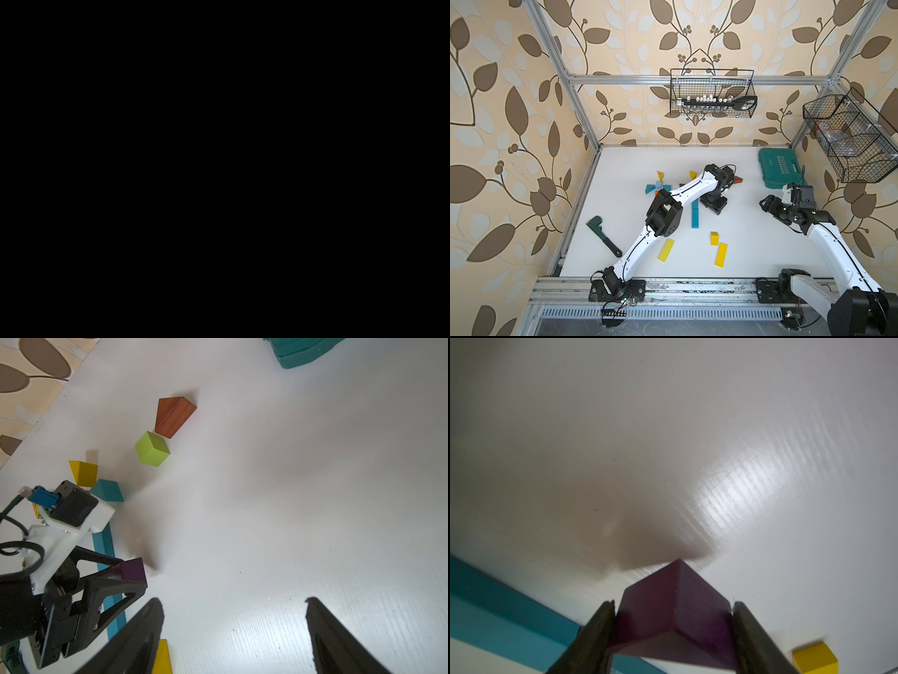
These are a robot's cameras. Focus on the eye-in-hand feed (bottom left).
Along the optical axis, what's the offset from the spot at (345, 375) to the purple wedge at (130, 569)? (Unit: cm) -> 8.2 cm
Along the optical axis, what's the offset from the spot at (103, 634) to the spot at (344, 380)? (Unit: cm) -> -16.1 cm
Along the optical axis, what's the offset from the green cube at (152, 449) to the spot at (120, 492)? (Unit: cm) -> 6.9 cm
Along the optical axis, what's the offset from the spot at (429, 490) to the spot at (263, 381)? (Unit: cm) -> 6.6 cm
